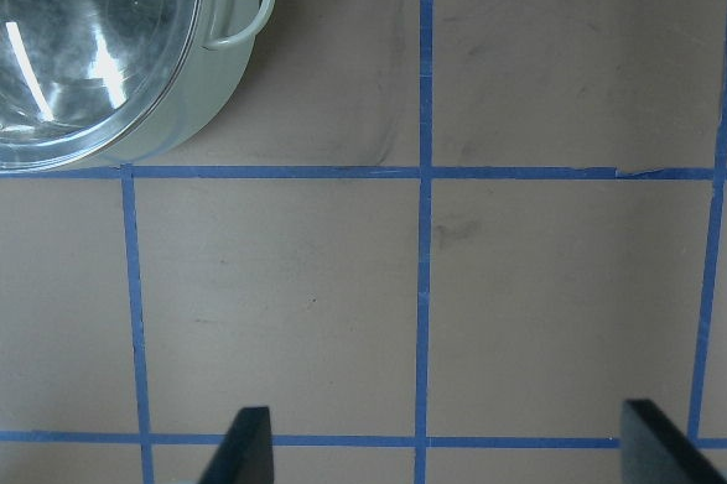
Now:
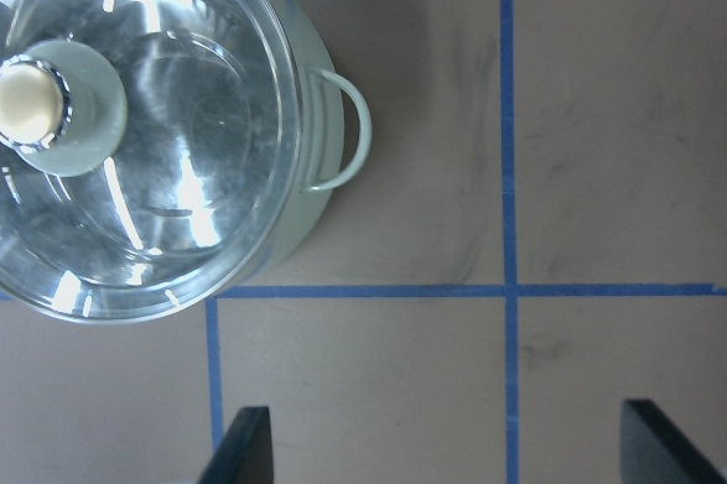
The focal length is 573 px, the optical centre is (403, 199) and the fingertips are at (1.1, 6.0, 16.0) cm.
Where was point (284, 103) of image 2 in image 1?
out of view
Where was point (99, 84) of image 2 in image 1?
out of view
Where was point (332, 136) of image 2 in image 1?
out of view
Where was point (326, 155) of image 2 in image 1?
[234, 15]
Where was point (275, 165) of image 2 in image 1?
[178, 17]
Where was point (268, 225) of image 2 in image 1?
[169, 77]
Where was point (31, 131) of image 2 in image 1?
out of view
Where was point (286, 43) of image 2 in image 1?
out of view
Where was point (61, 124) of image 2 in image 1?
out of view
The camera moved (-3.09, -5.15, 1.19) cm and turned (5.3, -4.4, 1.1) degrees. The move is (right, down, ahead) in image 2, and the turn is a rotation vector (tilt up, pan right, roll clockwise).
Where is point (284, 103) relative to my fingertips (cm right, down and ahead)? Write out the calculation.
In image 1: out of view, so can't triangulate
Depth by eye ≈ 32.1 cm
Right of the camera = (x - centre x) · depth / focal length = (284 - 403) · 32.1 / 573 = -6.7 cm
Down from the camera = (y - centre y) · depth / focal length = (103 - 199) · 32.1 / 573 = -5.4 cm
Offset = (right, down, depth) - fingertips = (-6.7, -5.4, 32.1) - (1.1, 6.0, 16.0) = (-7.8, -11.4, 16.1) cm
Would the fingertips close on that exact spot? no
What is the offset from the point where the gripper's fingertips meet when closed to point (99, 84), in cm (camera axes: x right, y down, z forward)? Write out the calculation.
In image 1: out of view, so can't triangulate
Depth by eye ≈ 28.9 cm
Right of the camera = (x - centre x) · depth / focal length = (99 - 403) · 28.9 / 573 = -15.3 cm
Down from the camera = (y - centre y) · depth / focal length = (84 - 199) · 28.9 / 573 = -5.8 cm
Offset = (right, down, depth) - fingertips = (-15.3, -5.8, 28.9) - (1.1, 6.0, 16.0) = (-16.4, -11.8, 12.9) cm
Would the fingertips close on that exact spot? no
